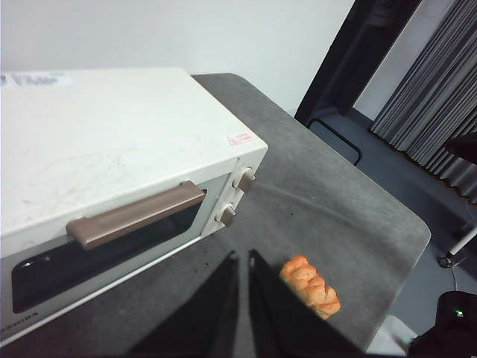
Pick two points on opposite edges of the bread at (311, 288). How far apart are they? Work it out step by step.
Real span ≈ 10.4 cm
Opposite edges: (288, 261), (333, 312)
Span in the image = √((333 - 288)² + (312 - 261)²) = 68 px
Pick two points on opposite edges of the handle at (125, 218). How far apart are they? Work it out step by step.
Real span ≈ 13.4 cm
Opposite edges: (73, 237), (203, 192)
Span in the image = √((203 - 73)² + (237 - 192)²) = 138 px
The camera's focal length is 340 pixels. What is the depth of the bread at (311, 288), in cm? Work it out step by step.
Distance = focal length × real span / span in the image = 340 × 10.4 / 68 = 52.0 cm
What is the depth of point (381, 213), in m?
0.869
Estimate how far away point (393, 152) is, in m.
3.563
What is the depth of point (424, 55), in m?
3.133
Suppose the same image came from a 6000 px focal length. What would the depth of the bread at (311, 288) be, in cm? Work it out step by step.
Distance = focal length × real span / span in the image = 6000 × 10.4 / 68 = 917.6 cm
